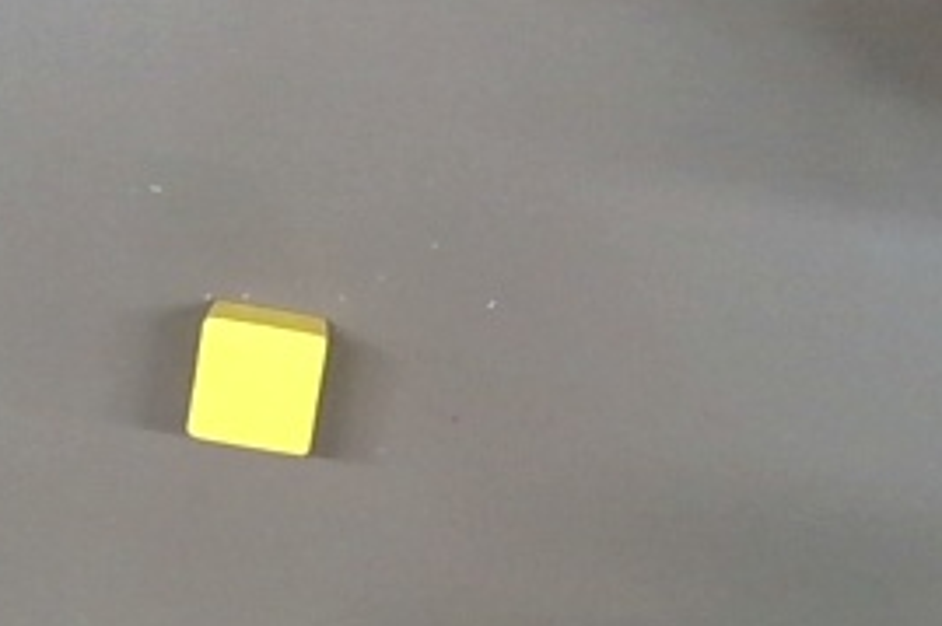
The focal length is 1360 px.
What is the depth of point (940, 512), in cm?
58.4
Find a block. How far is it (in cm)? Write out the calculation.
Pixel: (257, 386)
Endpoints: (247, 445), (269, 310)
Size in the image = √((269 − 247)² + (445 − 310)²) = 137 px
Actual size ≈ 5.4 cm
Distance = focal length × actual size / size in the image = 1360 × 5.4 / 137 = 53.6 cm
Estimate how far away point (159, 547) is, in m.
0.59
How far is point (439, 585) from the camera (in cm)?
59.3
